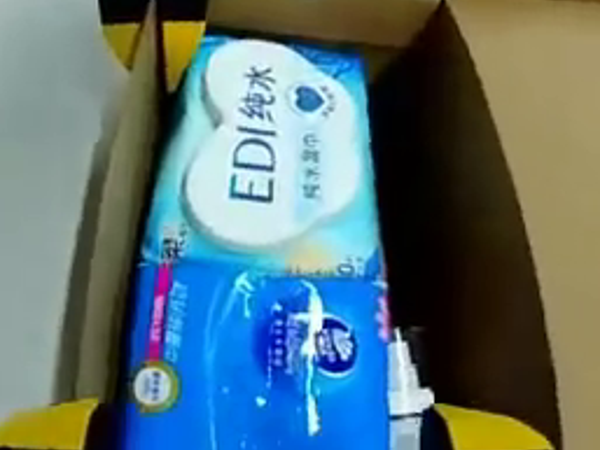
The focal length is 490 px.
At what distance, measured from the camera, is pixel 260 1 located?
0.780 ft

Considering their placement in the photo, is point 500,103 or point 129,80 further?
point 500,103

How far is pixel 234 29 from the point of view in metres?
0.250

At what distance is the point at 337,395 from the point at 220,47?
0.170m

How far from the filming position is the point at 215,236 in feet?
0.621

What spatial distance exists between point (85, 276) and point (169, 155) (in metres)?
0.077

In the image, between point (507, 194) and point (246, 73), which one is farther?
point (246, 73)

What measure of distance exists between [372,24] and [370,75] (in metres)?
0.037

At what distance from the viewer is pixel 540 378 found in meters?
0.156

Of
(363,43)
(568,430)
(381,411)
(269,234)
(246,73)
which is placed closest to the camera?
(568,430)

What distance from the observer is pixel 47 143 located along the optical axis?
0.842 feet

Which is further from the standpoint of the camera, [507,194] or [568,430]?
[507,194]

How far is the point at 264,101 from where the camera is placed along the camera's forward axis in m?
0.219

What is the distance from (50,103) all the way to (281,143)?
16.2 centimetres

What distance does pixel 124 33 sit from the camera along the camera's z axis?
0.700 ft

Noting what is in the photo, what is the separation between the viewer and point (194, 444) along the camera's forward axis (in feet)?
0.493

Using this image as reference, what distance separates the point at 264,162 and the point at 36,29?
22.7 cm

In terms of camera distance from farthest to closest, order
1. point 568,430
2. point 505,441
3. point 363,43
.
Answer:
1. point 363,43
2. point 568,430
3. point 505,441

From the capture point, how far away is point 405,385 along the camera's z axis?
8.02 inches

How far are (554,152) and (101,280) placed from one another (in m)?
0.186

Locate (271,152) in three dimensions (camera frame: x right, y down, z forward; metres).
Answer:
(-0.012, -0.031, 0.207)

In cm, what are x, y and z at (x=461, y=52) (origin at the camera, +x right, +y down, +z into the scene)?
(8.2, -8.5, 22.7)

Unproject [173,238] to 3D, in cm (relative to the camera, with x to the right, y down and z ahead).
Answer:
(-5.0, 0.6, 19.2)
